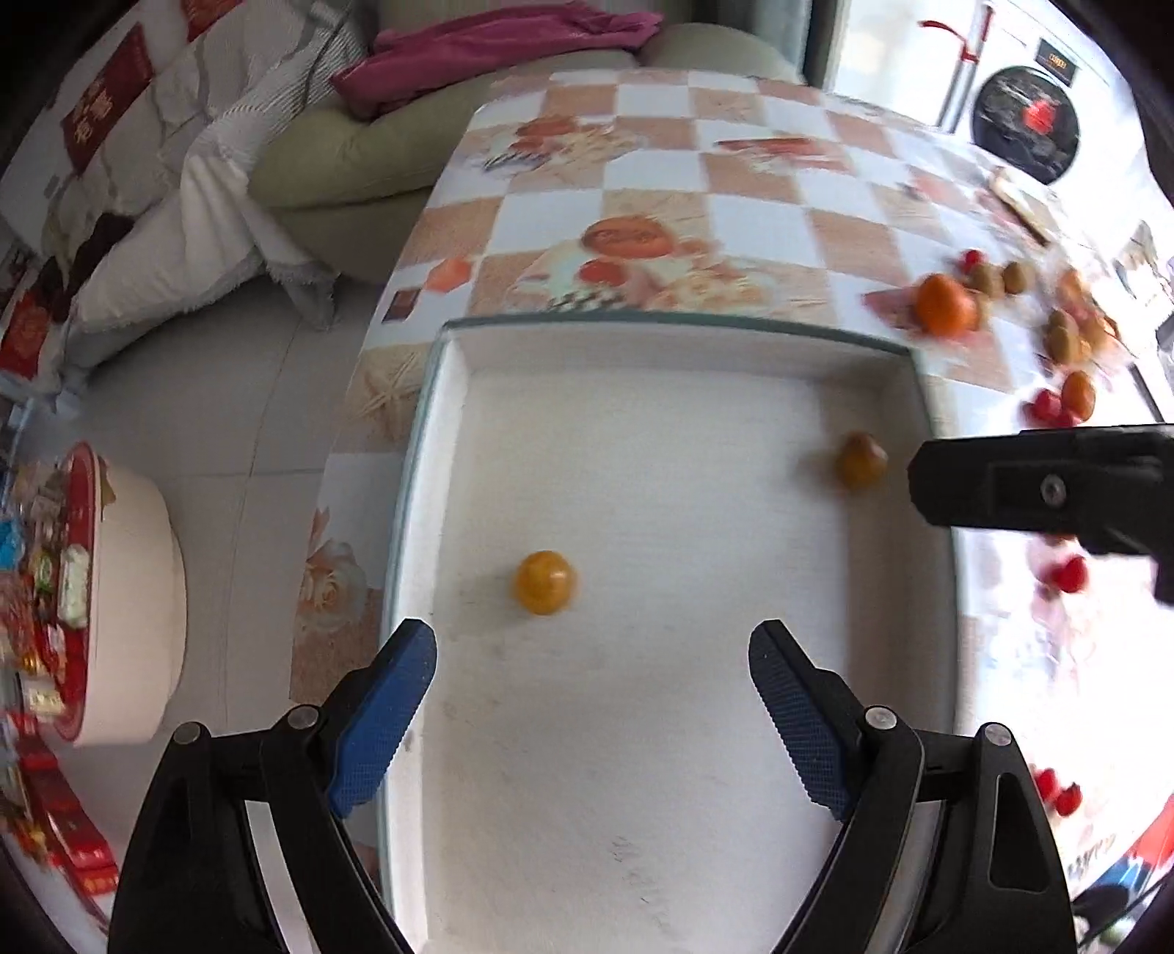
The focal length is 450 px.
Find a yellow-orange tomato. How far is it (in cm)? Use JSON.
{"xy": [544, 582], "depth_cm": 15.2}
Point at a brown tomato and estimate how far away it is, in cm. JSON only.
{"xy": [861, 461], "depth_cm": 16.3}
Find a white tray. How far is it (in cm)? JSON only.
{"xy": [661, 346], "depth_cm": 18.4}
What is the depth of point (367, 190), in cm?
57.3
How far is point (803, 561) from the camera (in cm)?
16.4
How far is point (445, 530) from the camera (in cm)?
17.9
